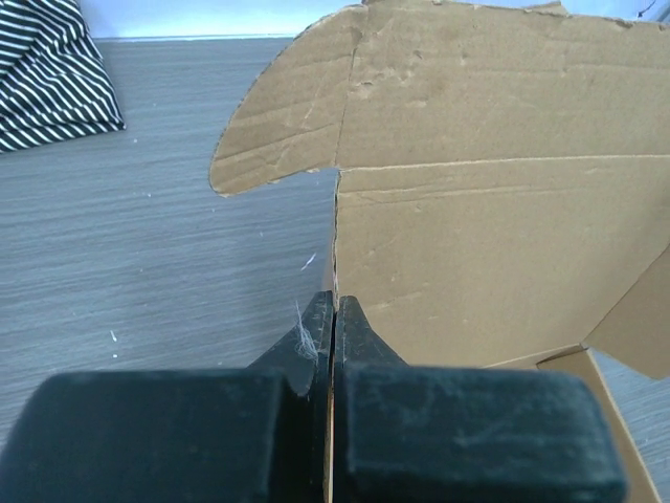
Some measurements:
Need depth of the box @ 492,241 from the camera.
20.6 centimetres
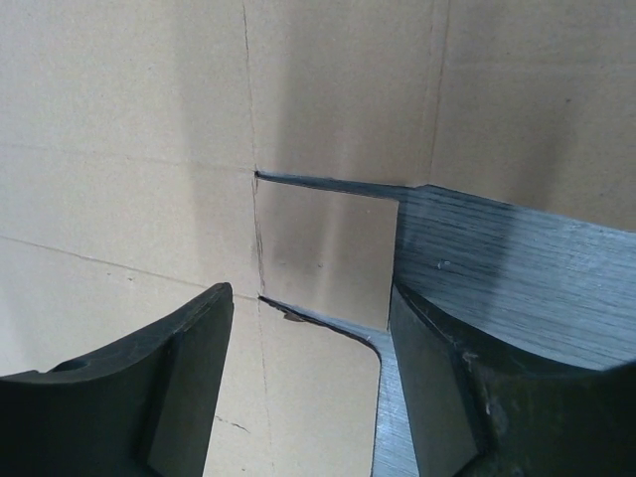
Need depth of the cardboard @ 129,129 from the camera.
16.9 centimetres
